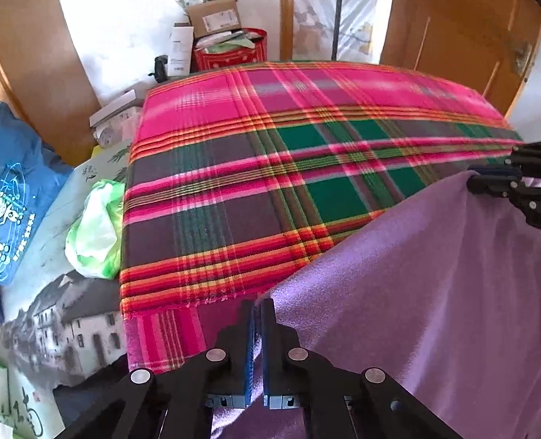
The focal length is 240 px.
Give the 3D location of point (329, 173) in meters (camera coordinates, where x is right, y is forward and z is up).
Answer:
(0.047, 0.193, 0.038)

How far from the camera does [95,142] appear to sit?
2.872 feet

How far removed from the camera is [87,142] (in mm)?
800

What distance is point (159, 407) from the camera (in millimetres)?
53

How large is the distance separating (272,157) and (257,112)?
2.95 inches

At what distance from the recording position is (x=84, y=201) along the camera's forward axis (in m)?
0.340

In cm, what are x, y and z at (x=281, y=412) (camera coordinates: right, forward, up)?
(0.7, 9.4, -9.6)

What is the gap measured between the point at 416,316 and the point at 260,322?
9.9cm

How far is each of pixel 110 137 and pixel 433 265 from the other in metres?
1.032

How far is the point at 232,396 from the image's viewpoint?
2.29 inches

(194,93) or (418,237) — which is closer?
(418,237)

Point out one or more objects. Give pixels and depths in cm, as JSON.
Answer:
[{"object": "green plastic bag", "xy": [97, 232], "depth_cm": 25.3}, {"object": "purple garment", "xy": [419, 288], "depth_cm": 13.2}]

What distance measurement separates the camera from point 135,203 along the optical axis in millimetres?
176

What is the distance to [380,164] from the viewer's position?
20.2cm

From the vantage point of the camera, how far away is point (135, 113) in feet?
2.771

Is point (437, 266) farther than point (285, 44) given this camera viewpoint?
No

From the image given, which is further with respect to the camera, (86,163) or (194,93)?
(86,163)

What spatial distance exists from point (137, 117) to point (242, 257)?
37.93 inches
